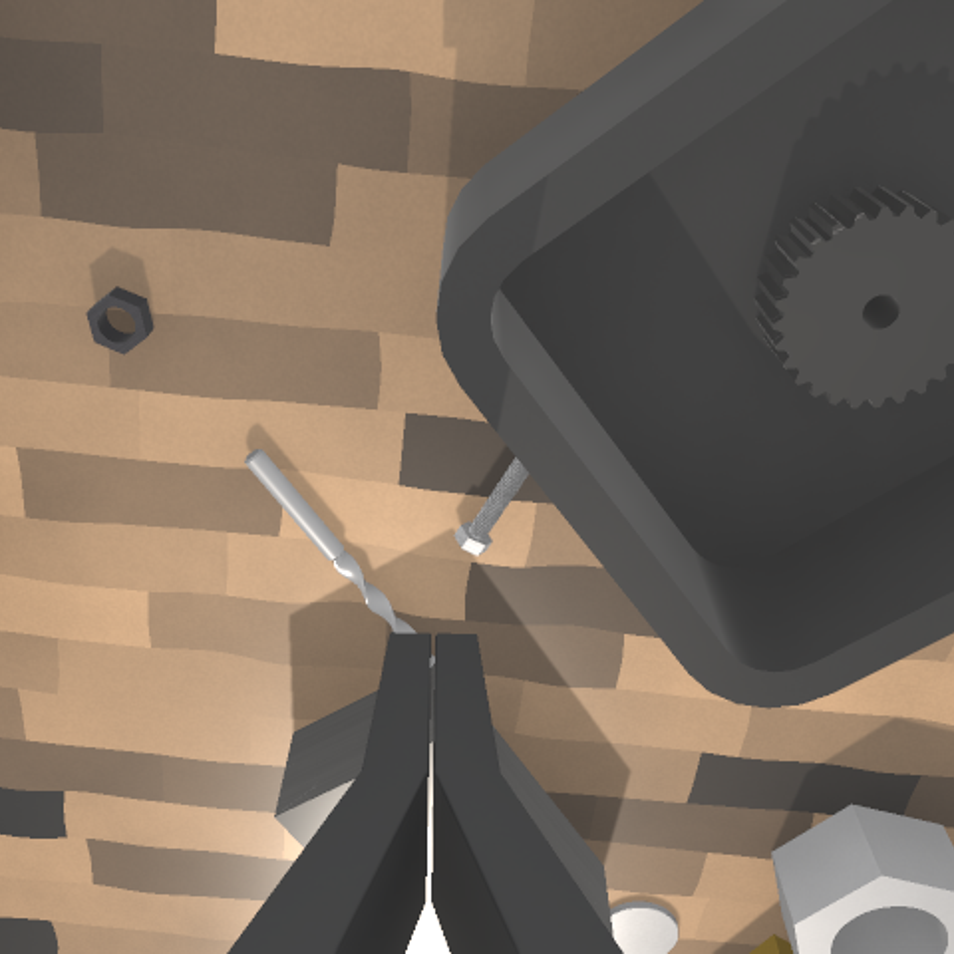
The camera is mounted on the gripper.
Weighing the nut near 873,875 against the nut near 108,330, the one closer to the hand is the nut near 108,330.
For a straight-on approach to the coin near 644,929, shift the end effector 2 inches right and 5 inches down.
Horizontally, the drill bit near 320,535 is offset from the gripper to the left.
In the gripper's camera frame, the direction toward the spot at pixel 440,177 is up.
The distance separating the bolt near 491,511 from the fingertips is 2 inches.
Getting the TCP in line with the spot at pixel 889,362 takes 3 inches right and 1 inch up.
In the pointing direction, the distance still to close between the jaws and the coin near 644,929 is 2 inches.
